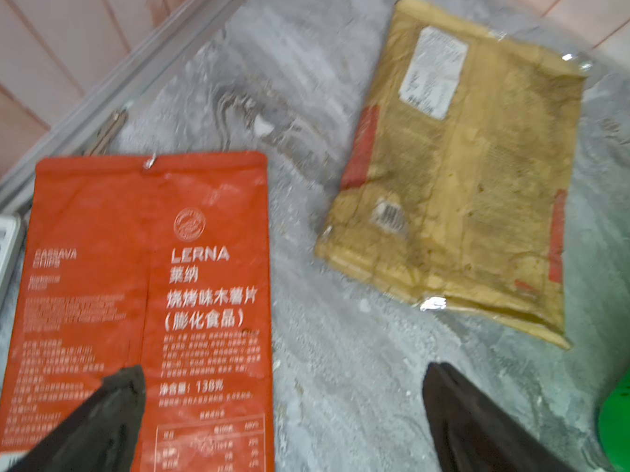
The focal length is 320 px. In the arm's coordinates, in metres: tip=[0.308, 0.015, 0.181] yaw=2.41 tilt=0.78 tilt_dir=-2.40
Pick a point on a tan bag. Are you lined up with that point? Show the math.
Tan bag: at (447, 218)
Spot straight below the gripper: (266, 331)
Offset right in the picture ≈ 0.155 m
Offset up in the picture ≈ 0.083 m
Picture right, in the arm's axes = (cos(yaw), sin(yaw)) = (cos(2.41), sin(2.41)) = (-0.744, 0.668)
Picture up, in the arm's axes = (-sin(yaw), cos(yaw)) = (-0.668, -0.744)
Move = offset right * picture right + offset up * picture up = 0.155 * (-0.744, 0.668) + 0.083 * (-0.668, -0.744) = (-0.171, 0.042) m
Target = tip + move = (0.308, 0.015) + (-0.171, 0.042) = (0.137, 0.057) m
Length of the move = sqrt((-0.171)^2 + 0.042^2) = 0.176 m
Lined up (within 0.02 m)? 0.176 >= 0.02, so no
